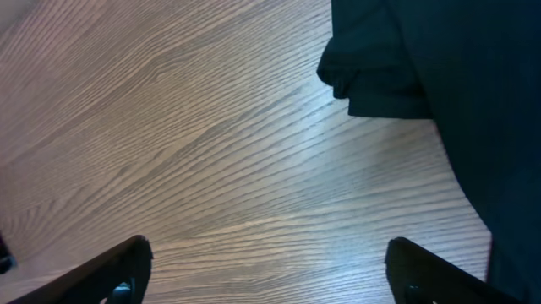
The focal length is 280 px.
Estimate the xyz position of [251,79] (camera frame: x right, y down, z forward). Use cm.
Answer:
(-1.7, -7.4, 28.5)

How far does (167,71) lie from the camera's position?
1.044 feet

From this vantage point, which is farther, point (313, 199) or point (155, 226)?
point (155, 226)

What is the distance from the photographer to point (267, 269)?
33.0 centimetres

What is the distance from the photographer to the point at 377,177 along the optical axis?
0.262m

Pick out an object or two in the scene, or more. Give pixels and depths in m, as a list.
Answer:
- T-shirt (423, 59): 0.196 m

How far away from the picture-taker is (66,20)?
14.01 inches

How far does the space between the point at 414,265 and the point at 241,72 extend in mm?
249

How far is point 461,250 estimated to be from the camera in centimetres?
24.9

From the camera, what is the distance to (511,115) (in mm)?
198

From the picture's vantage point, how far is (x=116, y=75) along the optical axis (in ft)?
1.137

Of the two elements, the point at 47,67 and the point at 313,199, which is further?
the point at 47,67

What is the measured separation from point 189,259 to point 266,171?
0.178 meters

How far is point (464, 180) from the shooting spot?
226mm

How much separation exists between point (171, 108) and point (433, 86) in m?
0.270

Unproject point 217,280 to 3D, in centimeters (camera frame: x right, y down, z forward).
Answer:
(-6.7, 17.2, 36.2)

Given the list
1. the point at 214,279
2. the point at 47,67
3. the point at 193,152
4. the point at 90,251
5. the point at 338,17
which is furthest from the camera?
the point at 90,251

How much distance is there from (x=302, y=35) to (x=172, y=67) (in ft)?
0.508
